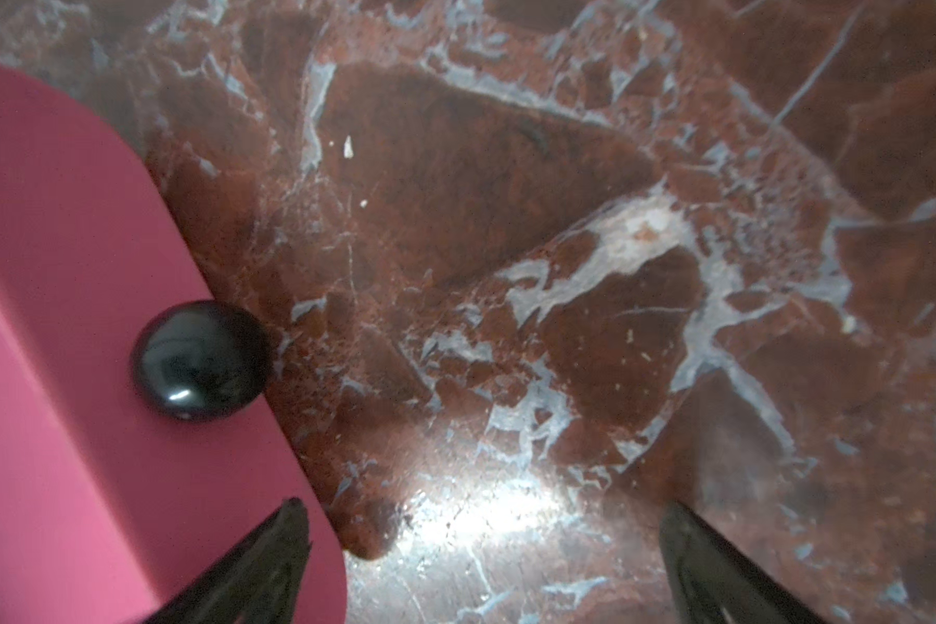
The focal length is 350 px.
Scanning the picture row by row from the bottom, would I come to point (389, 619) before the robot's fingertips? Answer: Yes.
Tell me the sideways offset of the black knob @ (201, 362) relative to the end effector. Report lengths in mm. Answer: About 71 millimetres to the left, I think.
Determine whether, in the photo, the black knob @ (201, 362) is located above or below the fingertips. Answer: The black knob @ (201, 362) appears above the fingertips in the photo.
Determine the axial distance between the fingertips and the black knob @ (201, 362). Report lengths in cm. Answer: 1.1 centimetres from the fingertips.
